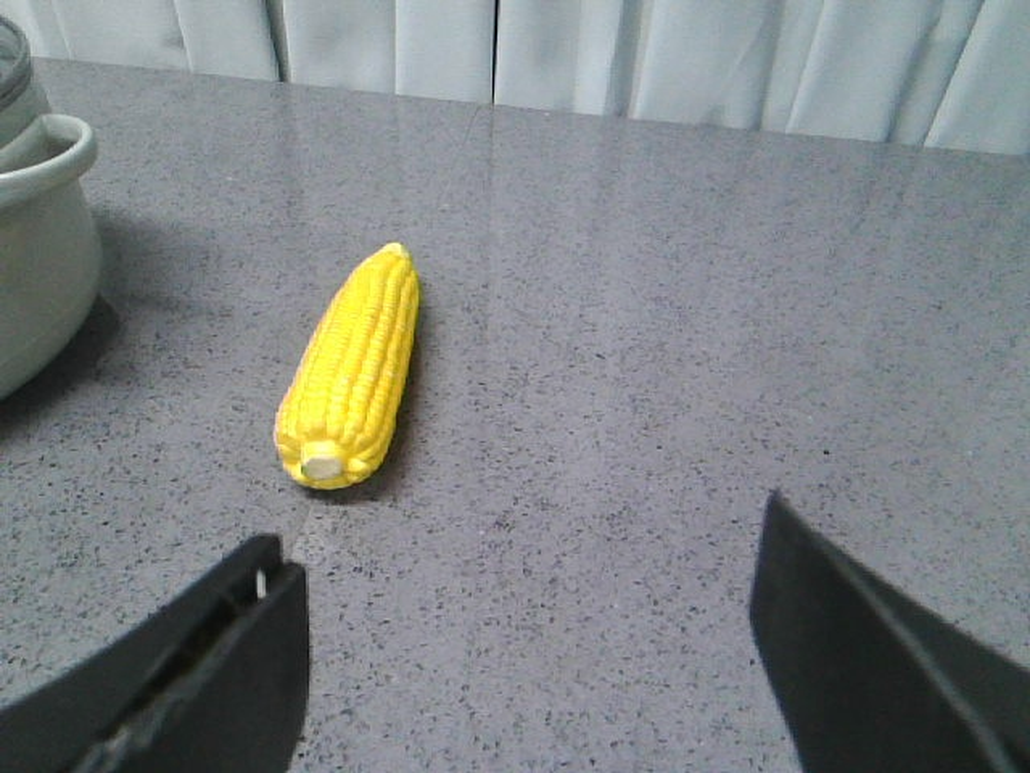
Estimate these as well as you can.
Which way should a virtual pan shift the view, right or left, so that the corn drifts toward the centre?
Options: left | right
left

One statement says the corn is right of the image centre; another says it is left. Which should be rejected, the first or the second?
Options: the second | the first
the first

